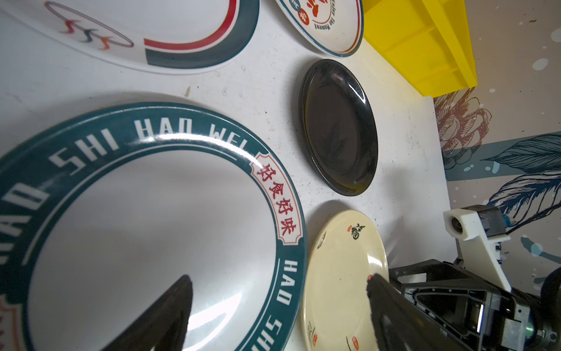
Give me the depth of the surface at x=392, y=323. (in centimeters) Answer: roughly 7.6 cm
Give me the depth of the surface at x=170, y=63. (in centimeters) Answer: roughly 12.0 cm
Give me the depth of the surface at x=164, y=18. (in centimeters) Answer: roughly 13.2 cm
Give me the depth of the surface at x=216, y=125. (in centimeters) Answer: roughly 13.5 cm
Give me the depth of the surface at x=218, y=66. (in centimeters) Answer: roughly 13.8 cm
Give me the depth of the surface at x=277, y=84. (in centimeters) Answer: roughly 19.6 cm
